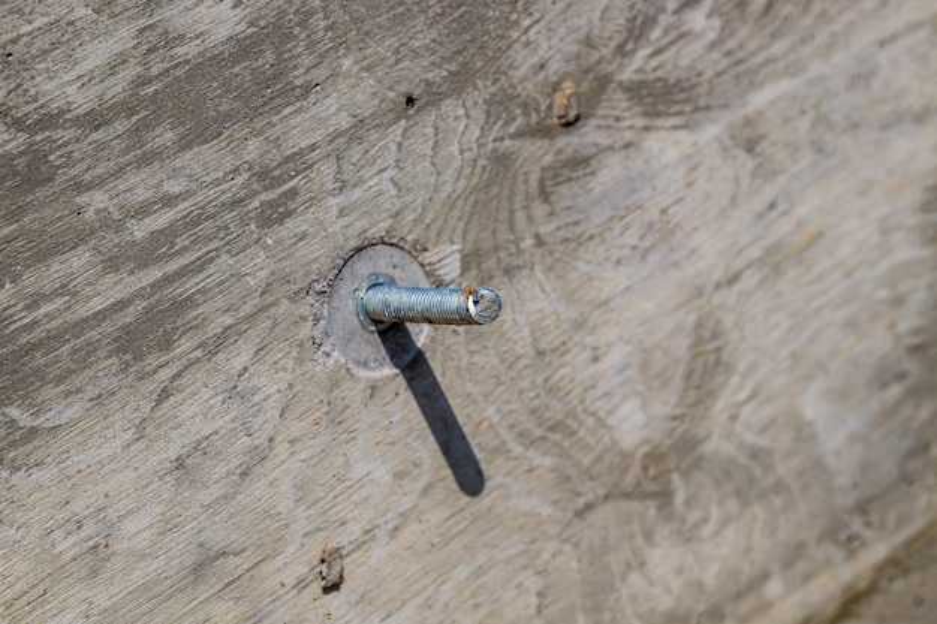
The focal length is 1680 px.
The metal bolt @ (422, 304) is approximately 1.0 centimetres in width.
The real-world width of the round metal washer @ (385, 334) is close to 4.0 centimetres.
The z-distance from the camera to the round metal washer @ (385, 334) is 53.4 centimetres.
